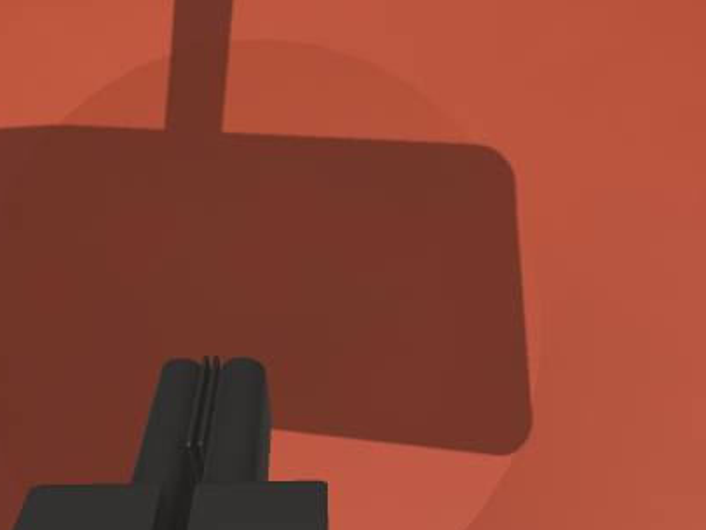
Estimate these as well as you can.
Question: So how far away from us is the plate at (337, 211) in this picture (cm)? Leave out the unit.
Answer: 14.7

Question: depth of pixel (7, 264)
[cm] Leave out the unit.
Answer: 15.3

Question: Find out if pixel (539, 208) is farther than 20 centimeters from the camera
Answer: No

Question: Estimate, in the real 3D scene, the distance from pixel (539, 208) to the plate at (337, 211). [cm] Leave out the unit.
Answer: 4.9

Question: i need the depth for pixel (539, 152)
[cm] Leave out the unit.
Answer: 14.1

